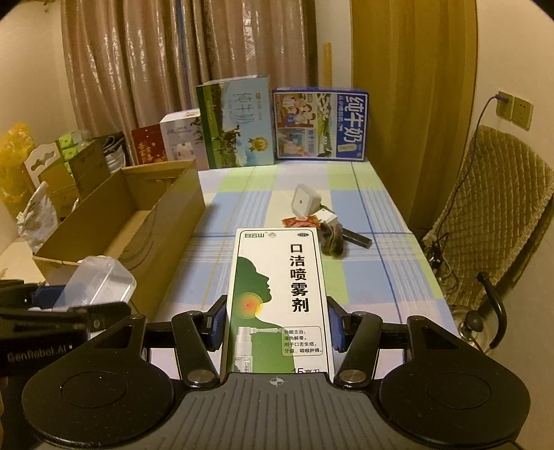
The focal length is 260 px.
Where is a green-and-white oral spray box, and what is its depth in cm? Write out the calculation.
Pixel: (277, 294)
Endpoints: (226, 301), (326, 301)
Span in the image = 326 − 226 = 100 px
True span ≈ 5.0 cm
Depth = focal length × true span ÷ span in the image = 260 × 5.0 ÷ 100 = 13.0 cm
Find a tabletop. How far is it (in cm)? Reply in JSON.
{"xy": [381, 270], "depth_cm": 42.7}
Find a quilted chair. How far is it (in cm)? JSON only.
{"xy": [492, 215], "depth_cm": 61.9}
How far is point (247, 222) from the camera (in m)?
0.56
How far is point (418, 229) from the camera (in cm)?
107.0
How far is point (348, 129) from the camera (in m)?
0.72
